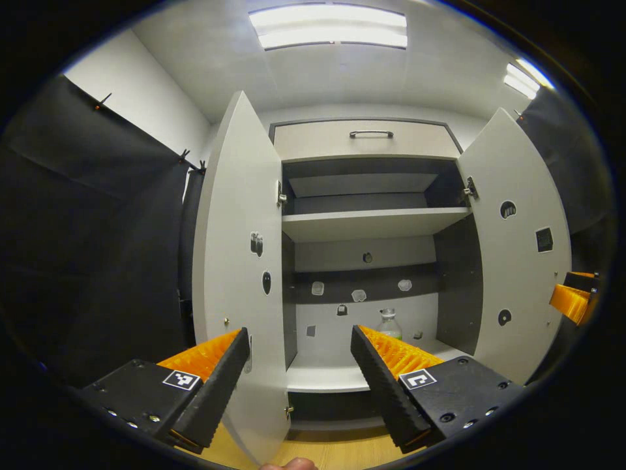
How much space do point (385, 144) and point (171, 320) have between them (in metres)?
1.080

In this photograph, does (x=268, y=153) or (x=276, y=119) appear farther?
(x=276, y=119)

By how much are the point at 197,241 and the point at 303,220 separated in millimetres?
302

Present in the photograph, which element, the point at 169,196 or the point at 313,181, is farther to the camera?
the point at 169,196

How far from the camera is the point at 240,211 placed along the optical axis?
229 millimetres

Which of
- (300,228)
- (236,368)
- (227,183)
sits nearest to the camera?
(236,368)

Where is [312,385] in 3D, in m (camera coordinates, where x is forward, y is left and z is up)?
(0.349, -0.002, -0.379)

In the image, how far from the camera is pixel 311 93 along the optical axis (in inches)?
62.18

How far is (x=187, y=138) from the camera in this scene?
1473 mm

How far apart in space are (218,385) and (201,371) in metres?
0.014

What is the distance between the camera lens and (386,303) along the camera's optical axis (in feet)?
1.927

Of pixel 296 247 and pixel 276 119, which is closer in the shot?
pixel 296 247

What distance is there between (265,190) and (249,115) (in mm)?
141

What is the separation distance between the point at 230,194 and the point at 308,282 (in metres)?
0.473

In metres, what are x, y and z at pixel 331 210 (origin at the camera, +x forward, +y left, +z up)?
(0.665, -0.060, 0.090)

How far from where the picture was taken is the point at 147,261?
2.159 feet

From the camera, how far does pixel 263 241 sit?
0.301 metres

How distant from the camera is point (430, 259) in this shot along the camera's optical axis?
2.001 ft

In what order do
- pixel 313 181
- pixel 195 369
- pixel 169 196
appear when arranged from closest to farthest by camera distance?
pixel 195 369
pixel 313 181
pixel 169 196

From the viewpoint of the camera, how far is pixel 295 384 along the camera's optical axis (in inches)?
13.85

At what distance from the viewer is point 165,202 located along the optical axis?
0.810 metres

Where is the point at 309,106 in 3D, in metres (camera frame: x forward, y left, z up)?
(1.684, 0.022, 1.437)

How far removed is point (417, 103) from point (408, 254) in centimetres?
203.9
